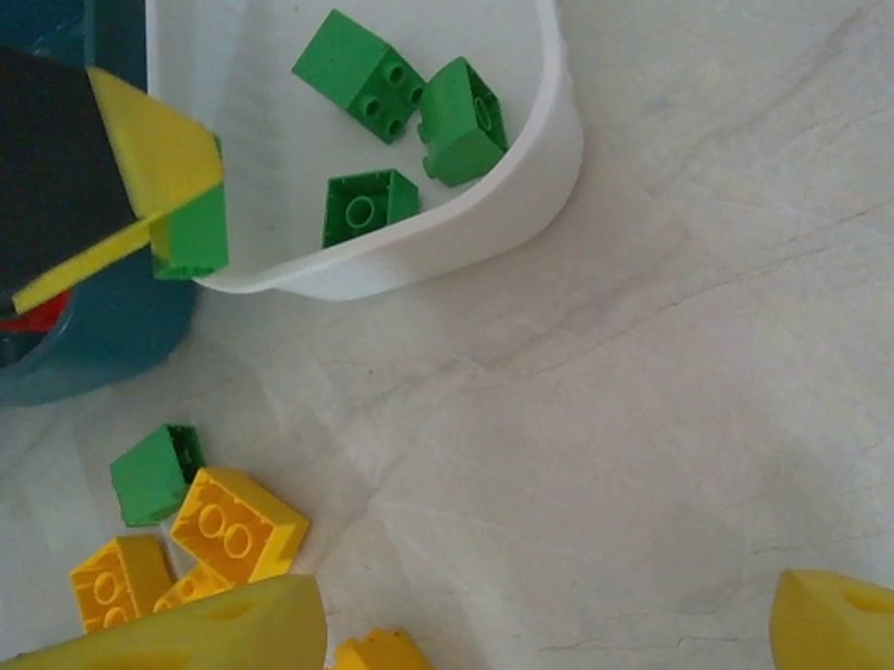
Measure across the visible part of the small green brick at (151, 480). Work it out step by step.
True size ~ 4.2 cm
Opposite edges: (121, 504), (199, 444)
Apparent size = sqrt((199 - 121)**2 + (504 - 444)**2) = 98 px
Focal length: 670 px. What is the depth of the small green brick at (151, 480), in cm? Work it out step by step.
Distance = focal length * true size / apparent size = 670 * 4.2 / 98 = 28.7 cm
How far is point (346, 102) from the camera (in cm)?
26.3
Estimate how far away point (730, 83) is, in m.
0.243
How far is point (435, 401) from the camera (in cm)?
26.5
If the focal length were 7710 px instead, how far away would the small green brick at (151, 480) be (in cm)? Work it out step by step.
Distance = focal length * true size / apparent size = 7710 * 4.2 / 98 = 330.4 cm
